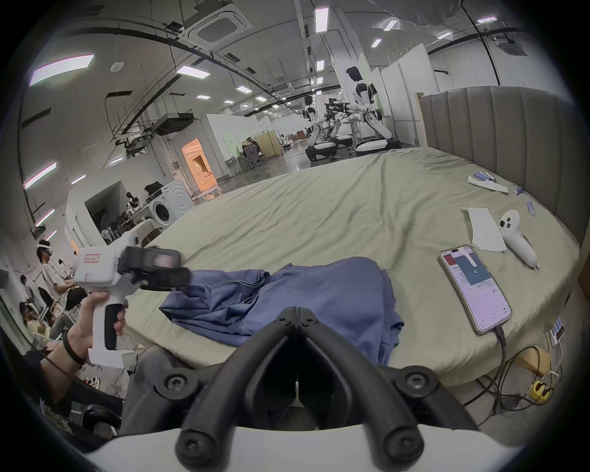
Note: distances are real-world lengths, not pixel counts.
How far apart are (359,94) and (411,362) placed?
281.2cm

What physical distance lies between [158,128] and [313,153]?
6177 millimetres

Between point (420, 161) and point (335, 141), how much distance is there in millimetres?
4399

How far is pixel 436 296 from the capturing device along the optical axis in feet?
0.579

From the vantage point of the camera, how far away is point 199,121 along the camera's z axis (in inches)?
227.44

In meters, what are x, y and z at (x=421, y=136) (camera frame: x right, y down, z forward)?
(2.316, -1.812, 2.296)

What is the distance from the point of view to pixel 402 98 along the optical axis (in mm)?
2300

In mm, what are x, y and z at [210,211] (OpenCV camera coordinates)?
(-515, -151, 976)

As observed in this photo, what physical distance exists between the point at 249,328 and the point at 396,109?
177.09 inches

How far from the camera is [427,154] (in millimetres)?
692

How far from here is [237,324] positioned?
9.05 inches

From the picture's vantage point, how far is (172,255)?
9.02 inches

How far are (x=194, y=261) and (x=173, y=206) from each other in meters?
2.708

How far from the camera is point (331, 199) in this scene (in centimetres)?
53.7

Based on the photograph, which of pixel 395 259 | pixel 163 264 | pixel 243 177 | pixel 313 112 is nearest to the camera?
pixel 163 264

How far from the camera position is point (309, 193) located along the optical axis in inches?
25.51

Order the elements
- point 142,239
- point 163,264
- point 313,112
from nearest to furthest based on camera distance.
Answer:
point 163,264 < point 142,239 < point 313,112

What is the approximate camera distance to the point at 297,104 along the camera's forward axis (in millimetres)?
6358

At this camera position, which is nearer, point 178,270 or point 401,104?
point 178,270

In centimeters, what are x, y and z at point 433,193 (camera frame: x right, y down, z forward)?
(38.5, -11.8, 37.8)

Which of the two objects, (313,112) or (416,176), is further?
(313,112)

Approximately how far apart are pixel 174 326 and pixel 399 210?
1.849ft

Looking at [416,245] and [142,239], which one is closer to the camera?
[416,245]
